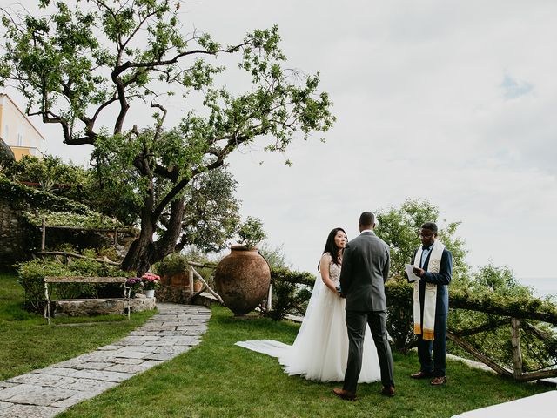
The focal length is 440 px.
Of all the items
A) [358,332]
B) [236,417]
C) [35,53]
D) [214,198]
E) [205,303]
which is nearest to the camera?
[236,417]

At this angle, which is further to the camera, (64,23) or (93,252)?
(93,252)

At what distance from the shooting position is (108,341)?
764cm

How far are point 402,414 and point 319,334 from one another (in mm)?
1544

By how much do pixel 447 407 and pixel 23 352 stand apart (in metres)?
5.95

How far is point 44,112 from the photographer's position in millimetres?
11461

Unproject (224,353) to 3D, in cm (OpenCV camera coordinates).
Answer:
(-83, 223, 684)

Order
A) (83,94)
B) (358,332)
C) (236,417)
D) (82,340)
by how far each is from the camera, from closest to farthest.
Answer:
1. (236,417)
2. (358,332)
3. (82,340)
4. (83,94)

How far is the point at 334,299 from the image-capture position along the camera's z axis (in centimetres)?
568

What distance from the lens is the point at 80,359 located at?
6387 millimetres

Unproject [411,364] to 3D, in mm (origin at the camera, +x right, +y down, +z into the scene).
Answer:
(1983, 2321, 6594)

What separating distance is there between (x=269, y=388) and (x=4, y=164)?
850 inches

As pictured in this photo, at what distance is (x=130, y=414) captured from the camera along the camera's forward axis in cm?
413

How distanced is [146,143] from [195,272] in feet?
16.0

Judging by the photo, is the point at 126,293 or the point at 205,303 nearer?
the point at 126,293

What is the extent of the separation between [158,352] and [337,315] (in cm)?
306

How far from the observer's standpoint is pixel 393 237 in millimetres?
26266

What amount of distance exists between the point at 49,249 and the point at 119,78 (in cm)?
807

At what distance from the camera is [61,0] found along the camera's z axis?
1198cm

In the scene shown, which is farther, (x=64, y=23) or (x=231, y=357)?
(x=64, y=23)

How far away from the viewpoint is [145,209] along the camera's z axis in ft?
42.9

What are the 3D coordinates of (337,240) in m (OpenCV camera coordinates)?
(0.80, 0.43, 5.97)

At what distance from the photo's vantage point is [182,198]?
13.4 metres
